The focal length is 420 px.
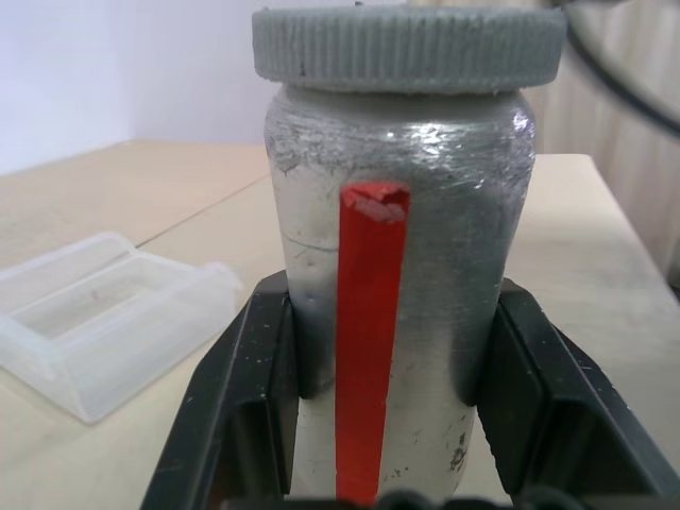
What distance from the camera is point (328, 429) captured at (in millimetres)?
85

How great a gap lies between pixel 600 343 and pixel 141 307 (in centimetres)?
23.1

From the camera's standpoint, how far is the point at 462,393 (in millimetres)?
79

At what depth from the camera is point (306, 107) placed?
2.41 inches

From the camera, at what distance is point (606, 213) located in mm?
374

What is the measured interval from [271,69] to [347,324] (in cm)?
4.0

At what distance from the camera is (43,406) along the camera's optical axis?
19.0 cm

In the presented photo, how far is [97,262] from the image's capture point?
27.7 centimetres

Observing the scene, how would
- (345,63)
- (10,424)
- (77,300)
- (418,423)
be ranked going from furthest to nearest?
(77,300) → (10,424) → (418,423) → (345,63)

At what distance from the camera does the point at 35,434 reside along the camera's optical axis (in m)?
0.175

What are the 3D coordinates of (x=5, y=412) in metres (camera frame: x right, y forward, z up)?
(-0.152, 0.187, -0.071)

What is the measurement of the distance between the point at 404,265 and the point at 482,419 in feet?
0.134

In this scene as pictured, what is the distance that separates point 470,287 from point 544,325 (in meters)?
0.017

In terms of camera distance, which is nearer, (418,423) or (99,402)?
(418,423)

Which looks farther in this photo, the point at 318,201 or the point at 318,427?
the point at 318,427

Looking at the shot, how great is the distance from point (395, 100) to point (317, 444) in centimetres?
7.1

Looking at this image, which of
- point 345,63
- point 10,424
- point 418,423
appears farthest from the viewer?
point 10,424

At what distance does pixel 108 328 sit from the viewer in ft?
0.630

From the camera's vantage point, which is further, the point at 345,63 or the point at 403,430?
the point at 403,430

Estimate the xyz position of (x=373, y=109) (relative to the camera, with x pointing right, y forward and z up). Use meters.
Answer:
(0.005, 0.058, 0.020)

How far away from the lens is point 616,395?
6.3 cm

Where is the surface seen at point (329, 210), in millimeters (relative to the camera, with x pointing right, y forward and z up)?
(-2, 63, 7)

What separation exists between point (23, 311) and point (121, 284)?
54 millimetres
